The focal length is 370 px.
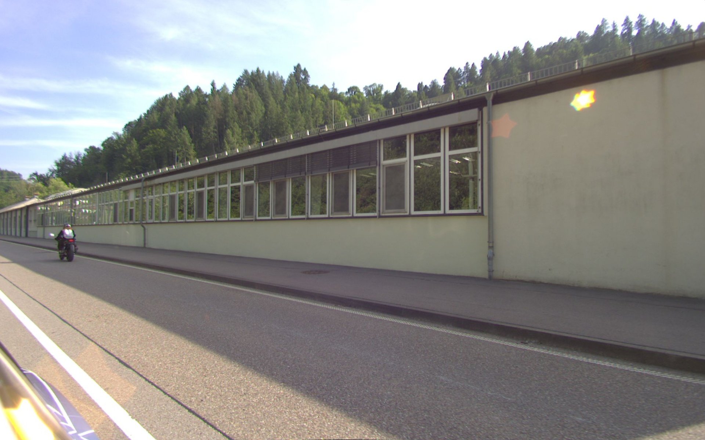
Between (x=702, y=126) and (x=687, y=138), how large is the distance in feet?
0.78

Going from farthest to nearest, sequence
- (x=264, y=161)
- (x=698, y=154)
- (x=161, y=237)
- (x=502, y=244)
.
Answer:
(x=161, y=237) → (x=264, y=161) → (x=502, y=244) → (x=698, y=154)

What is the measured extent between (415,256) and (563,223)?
348 centimetres

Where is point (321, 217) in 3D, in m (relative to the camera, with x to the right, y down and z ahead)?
(-0.83, -0.05, 11.85)

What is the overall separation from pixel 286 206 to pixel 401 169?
483cm

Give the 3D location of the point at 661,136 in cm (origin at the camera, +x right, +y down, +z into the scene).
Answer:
(545, -138, 634)

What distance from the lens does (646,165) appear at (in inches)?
255

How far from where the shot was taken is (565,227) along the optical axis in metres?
7.28

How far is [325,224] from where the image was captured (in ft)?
38.7

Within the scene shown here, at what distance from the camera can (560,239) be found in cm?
736

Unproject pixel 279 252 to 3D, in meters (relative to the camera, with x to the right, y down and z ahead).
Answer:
(-2.46, 1.20, 13.32)

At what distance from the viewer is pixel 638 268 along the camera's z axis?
651cm

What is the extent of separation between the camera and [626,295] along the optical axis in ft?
20.7

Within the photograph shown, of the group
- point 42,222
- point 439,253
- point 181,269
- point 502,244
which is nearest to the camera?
point 502,244

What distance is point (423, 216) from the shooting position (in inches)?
369

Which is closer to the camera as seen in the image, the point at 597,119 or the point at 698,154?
the point at 698,154

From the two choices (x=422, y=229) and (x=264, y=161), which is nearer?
(x=422, y=229)

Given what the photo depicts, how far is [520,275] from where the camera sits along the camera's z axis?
782cm

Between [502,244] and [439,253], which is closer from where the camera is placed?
[502,244]

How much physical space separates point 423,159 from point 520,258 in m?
3.41

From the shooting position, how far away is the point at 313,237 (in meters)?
12.1

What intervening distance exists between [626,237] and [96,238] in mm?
32411

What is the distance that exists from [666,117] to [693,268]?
2.53 metres
